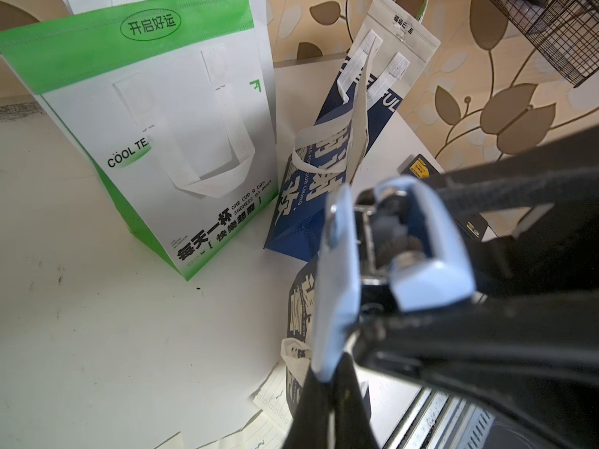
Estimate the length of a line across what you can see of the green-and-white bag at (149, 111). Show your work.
Real span ≈ 19.4 cm
Edge pixels: (89, 157), (255, 34)
Apparent span = sqrt((255 - 89)^2 + (157 - 34)^2) = 207 px
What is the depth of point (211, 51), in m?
0.250
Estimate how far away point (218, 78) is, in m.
0.267
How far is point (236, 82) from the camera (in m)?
0.285
